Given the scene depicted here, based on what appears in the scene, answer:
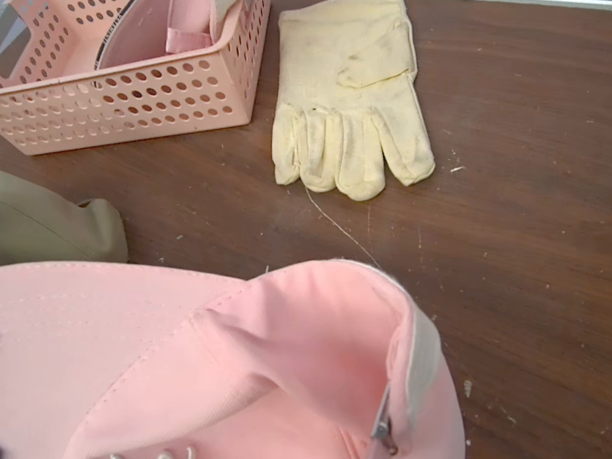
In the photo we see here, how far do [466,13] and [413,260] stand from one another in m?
0.28

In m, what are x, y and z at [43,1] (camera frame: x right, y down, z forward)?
(-0.319, -0.255, 0.520)

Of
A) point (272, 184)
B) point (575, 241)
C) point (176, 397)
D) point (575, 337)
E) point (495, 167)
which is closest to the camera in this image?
point (176, 397)

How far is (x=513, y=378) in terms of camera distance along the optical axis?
246 millimetres

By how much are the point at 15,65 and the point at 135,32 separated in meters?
0.21

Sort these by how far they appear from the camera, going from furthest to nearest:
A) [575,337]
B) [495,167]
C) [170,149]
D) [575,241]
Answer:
[170,149], [495,167], [575,241], [575,337]

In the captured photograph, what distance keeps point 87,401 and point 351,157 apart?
259 millimetres

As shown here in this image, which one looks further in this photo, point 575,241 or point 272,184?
point 272,184

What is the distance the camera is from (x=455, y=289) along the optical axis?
0.934ft

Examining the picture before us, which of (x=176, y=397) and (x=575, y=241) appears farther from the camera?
(x=575, y=241)

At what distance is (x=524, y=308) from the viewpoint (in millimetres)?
268

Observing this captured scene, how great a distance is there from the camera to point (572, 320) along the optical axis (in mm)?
258

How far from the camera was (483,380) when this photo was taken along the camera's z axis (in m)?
0.25

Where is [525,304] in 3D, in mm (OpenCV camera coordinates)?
(145, 47, 269)

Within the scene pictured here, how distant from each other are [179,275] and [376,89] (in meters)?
0.28

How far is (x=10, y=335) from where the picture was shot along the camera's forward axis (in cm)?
16.1

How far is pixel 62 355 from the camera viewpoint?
0.534 feet

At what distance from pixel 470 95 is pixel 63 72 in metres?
0.48

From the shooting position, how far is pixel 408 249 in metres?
0.31

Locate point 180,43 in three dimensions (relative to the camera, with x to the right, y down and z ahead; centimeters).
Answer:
(-10.3, -14.1, 35.0)

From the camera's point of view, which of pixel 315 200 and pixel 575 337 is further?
pixel 315 200

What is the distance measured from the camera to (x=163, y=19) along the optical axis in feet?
1.23

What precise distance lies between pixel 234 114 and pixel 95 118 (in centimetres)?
13.9
